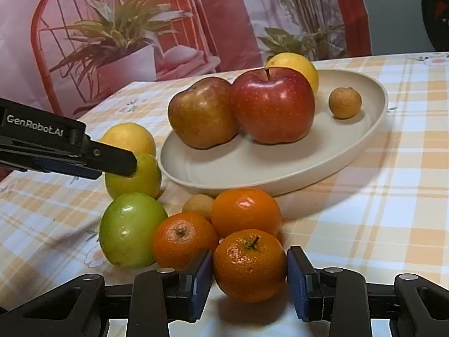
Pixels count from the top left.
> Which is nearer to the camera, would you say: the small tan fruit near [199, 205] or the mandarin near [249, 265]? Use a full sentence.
The small tan fruit near [199, 205] and the mandarin near [249, 265] differ in depth, and the closer of them is the mandarin.
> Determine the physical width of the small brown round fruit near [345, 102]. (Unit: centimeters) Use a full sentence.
The width across the small brown round fruit near [345, 102] works out to 2.9 centimeters.
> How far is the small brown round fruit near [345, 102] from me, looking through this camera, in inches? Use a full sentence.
The z-distance from the camera to the small brown round fruit near [345, 102] is 10.8 inches.
